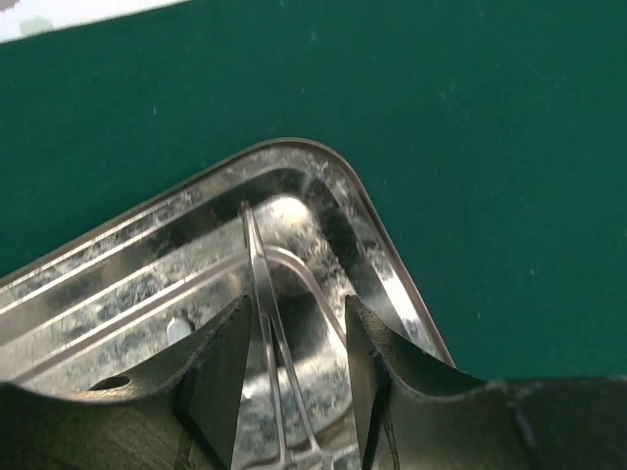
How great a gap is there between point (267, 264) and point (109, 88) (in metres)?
0.095

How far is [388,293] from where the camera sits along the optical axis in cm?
17.2

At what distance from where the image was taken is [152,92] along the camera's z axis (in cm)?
15.4

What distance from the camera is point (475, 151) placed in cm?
17.7

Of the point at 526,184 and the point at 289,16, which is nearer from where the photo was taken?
the point at 289,16

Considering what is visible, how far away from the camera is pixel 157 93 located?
15.4cm

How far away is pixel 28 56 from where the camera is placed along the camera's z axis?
0.146 metres

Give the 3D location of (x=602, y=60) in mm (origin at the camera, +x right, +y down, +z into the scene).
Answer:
(137, -87, 184)

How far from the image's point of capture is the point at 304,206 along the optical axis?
0.543 ft

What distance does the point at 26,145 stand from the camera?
0.484ft

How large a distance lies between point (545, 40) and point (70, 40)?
0.681 ft

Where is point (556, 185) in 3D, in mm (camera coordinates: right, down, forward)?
(116, -26, 185)

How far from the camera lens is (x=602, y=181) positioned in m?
0.188

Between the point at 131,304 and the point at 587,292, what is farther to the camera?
the point at 587,292

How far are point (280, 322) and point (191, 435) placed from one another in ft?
0.311

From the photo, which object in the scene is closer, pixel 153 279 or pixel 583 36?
pixel 153 279

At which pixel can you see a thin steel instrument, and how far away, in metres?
(263,285), 0.164 metres
